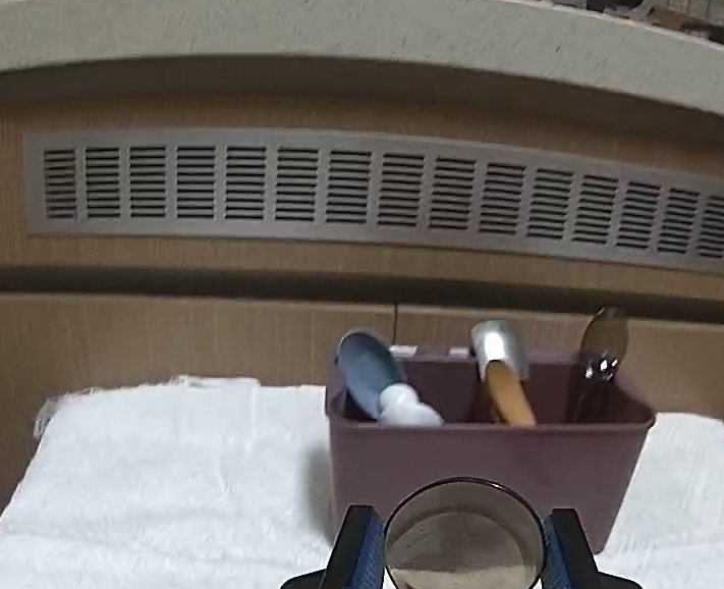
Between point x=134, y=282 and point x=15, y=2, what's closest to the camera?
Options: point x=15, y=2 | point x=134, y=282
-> point x=15, y=2
